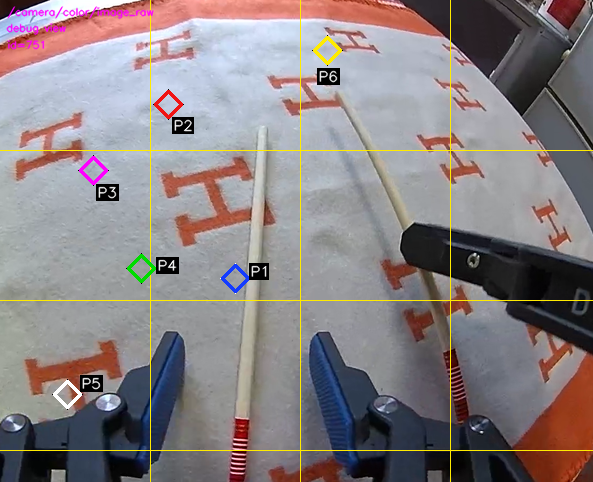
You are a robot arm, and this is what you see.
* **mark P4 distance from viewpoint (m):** 0.134
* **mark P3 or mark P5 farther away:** mark P3
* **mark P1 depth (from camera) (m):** 0.142
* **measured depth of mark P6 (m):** 0.252
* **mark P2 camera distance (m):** 0.183
